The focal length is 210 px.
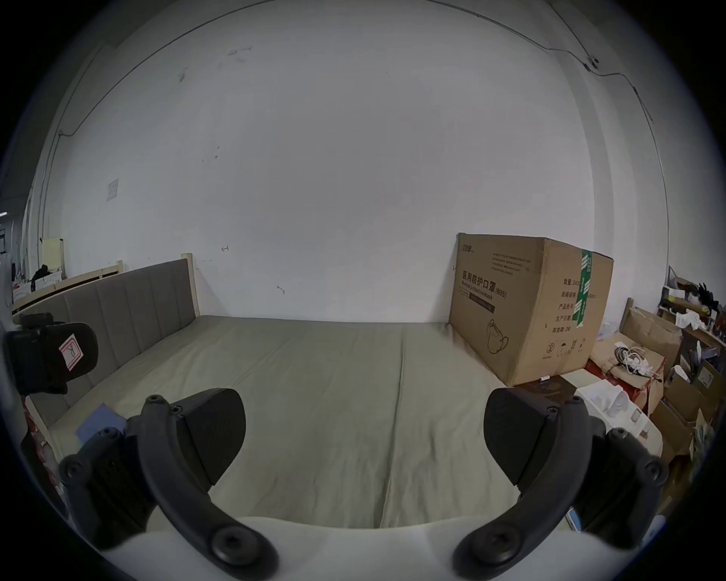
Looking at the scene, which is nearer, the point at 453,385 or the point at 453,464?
the point at 453,464

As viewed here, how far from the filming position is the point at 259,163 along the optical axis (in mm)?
910

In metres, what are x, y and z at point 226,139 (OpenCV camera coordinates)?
(-0.771, -0.860, 0.853)

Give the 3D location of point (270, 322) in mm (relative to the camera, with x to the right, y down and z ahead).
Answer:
(-480, 166, 1050)

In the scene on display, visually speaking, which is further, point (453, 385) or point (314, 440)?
point (453, 385)

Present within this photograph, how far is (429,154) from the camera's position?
92.5cm

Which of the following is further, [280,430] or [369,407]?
[369,407]

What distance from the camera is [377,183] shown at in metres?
0.96

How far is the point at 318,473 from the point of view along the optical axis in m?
0.32

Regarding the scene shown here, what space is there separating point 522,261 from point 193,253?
1.59 metres

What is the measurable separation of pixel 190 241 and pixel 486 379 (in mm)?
1619

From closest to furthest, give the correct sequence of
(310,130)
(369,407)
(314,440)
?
(314,440) < (369,407) < (310,130)

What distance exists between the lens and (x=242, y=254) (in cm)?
102.7

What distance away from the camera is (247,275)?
105.6cm

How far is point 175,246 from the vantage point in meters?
0.99

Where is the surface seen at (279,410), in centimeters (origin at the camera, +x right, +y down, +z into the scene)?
(-22.0, 31.6, 48.1)

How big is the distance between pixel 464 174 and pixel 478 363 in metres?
0.93

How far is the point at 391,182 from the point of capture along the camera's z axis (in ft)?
3.16

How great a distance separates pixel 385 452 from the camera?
0.38 metres

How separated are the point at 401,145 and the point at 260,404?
1222mm

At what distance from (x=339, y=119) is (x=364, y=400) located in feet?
4.03

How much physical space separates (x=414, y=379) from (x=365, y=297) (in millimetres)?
545

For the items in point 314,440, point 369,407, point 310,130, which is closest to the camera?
point 314,440
